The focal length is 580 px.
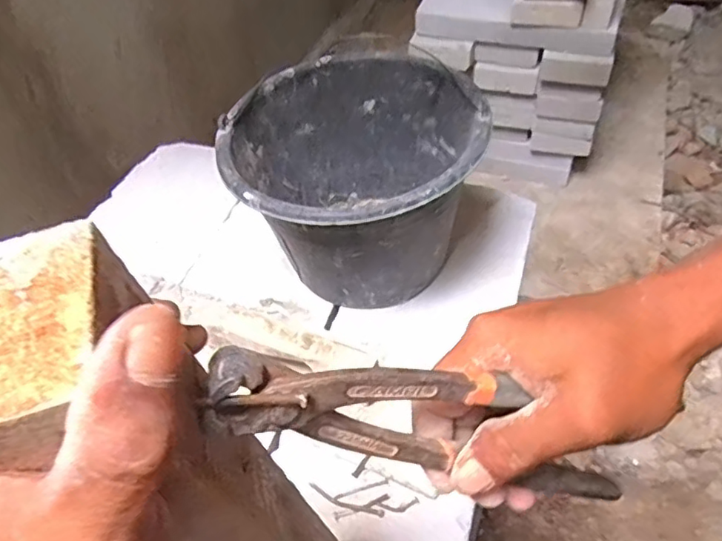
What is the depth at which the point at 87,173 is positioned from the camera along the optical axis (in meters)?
1.495

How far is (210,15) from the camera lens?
70.48 inches

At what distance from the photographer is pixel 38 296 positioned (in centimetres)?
14.2

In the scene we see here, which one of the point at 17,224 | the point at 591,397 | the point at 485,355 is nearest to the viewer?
the point at 591,397

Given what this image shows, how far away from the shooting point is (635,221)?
1.876 m

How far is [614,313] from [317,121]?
528 mm

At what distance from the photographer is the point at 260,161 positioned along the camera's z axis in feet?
2.144

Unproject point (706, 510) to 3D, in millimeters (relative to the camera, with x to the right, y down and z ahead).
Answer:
(776, 540, 1299)

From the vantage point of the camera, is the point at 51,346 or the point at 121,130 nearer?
the point at 51,346

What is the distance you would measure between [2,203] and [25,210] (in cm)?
5.6

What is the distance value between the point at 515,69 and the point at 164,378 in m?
1.723

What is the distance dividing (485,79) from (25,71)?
1.211 metres

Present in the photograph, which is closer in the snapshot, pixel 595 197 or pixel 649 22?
pixel 595 197

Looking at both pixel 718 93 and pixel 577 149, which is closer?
pixel 577 149

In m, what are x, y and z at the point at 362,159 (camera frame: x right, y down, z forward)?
(0.002, -0.142, 0.741)

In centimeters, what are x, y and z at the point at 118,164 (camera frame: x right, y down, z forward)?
(-66.1, -28.8, 158.1)

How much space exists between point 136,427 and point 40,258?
57mm

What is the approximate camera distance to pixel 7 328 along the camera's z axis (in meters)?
0.138

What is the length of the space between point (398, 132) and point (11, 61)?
3.348ft

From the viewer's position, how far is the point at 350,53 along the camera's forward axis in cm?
222.3

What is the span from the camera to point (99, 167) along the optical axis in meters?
1.526

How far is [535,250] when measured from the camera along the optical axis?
1803 mm

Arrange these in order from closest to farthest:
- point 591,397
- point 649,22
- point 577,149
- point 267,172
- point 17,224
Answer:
point 591,397, point 267,172, point 17,224, point 577,149, point 649,22
